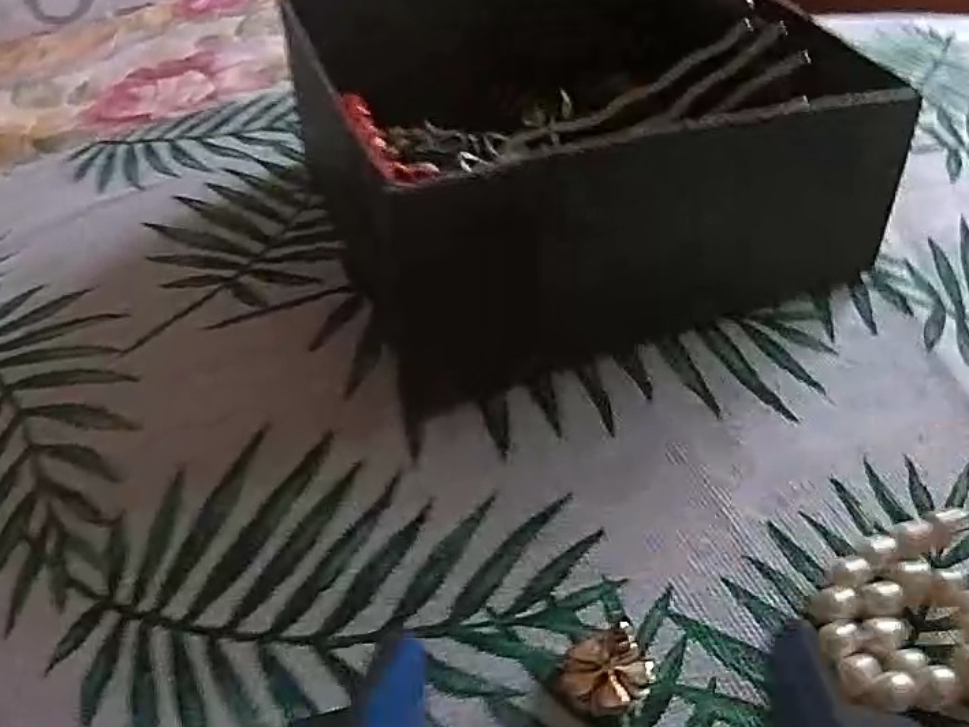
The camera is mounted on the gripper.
### Looking at the small gold flower charm, how wide is it (cm)? Digits only.
1.6

### Straight-line distance, the fern-print cloth at <64, 485> to the small gold flower charm at <603, 677> (cm)? Digits only.
12.6

### the depth at the black jewelry box (cm)? Digits only.
15.9

